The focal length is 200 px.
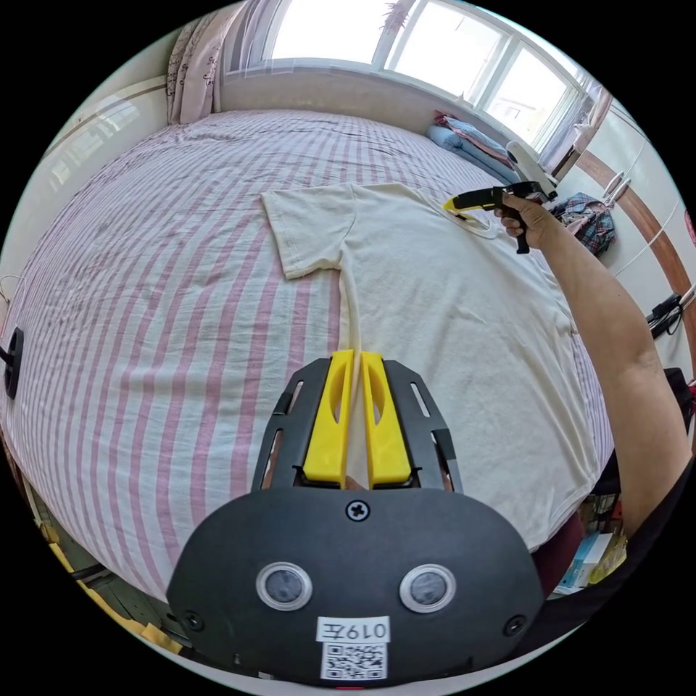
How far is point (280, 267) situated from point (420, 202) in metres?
0.301

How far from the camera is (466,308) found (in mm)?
225

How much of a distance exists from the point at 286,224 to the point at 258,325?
0.490 ft

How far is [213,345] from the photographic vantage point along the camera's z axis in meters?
0.158

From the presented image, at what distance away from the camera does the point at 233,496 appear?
4.58 inches

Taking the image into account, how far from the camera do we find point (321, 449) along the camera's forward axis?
0.226ft

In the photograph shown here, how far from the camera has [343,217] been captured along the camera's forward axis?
25.0 cm

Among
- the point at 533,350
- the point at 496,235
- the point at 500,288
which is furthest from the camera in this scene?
the point at 496,235

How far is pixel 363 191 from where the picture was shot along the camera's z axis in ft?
0.934

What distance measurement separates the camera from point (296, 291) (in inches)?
7.63

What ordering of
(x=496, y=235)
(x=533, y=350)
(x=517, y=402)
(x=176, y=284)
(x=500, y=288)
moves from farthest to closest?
(x=496, y=235) > (x=500, y=288) > (x=533, y=350) > (x=517, y=402) > (x=176, y=284)

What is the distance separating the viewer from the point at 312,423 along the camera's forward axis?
0.078 m

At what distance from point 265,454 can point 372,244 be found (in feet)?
0.814

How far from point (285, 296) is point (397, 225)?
20.2 cm

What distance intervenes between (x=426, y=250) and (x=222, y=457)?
326 millimetres

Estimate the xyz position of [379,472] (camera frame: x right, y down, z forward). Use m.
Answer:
(0.009, 0.040, 0.062)

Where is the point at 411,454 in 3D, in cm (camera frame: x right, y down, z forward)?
(2.1, 3.6, 6.7)

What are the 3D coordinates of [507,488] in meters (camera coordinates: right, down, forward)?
(0.165, 0.144, 0.150)

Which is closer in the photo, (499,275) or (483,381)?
(483,381)

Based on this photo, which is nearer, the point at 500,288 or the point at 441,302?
the point at 441,302

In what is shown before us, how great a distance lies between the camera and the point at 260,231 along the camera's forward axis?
0.218 metres

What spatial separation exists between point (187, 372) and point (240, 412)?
6.2cm

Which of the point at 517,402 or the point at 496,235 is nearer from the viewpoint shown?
the point at 517,402
